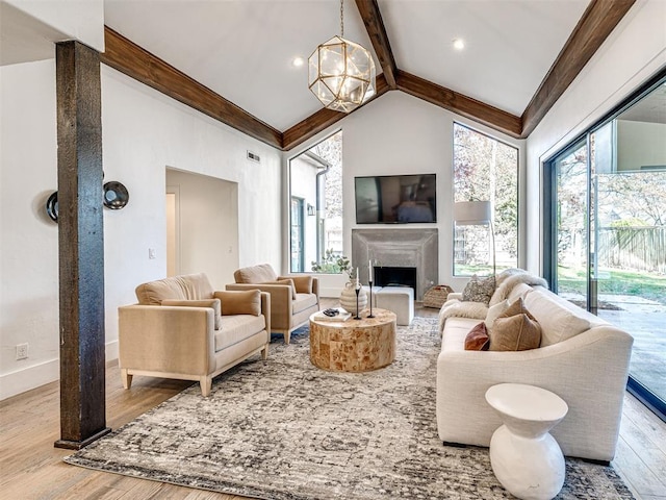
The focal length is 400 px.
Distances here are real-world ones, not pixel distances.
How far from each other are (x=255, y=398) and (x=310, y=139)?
6143mm

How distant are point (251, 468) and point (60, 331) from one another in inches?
53.7

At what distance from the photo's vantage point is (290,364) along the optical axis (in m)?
3.87

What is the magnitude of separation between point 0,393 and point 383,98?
7154 mm

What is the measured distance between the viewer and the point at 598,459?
213 centimetres

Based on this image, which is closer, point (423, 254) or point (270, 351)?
point (270, 351)

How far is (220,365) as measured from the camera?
10.5 ft

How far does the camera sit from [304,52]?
561 cm

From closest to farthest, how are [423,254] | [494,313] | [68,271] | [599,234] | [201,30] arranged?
[68,271], [494,313], [599,234], [201,30], [423,254]

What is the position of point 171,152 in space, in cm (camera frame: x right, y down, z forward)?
(-204, -123, 506)

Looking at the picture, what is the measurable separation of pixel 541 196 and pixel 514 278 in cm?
257

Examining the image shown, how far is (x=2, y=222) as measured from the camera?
3.14 m

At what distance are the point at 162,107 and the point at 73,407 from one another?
147 inches

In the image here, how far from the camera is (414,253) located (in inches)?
301

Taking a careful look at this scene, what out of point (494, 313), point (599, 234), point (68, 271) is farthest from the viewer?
point (599, 234)

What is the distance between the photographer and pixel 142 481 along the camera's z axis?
201 centimetres

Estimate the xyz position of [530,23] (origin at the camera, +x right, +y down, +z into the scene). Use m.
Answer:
(2.01, -2.31, 4.10)

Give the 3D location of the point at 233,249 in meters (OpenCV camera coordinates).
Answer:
(-1.65, -0.01, 6.67)

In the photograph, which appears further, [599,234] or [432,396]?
[599,234]

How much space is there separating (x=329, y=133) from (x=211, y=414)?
6455mm

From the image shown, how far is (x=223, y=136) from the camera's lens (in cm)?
622

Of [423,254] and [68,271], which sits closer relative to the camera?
[68,271]

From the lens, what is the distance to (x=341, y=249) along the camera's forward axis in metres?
8.16
